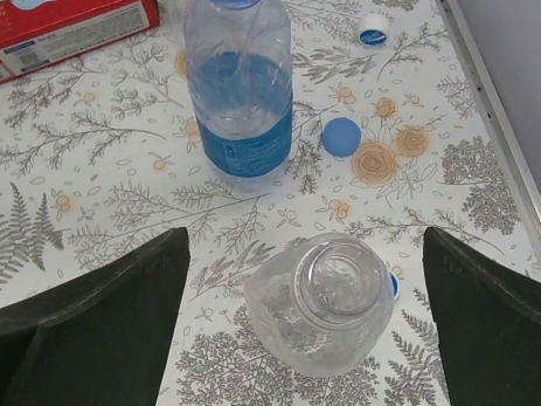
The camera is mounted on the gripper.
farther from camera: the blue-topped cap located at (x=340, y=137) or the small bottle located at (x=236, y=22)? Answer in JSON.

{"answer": "blue-topped cap"}

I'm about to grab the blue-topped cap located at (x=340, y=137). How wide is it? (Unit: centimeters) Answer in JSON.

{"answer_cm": 3.2}

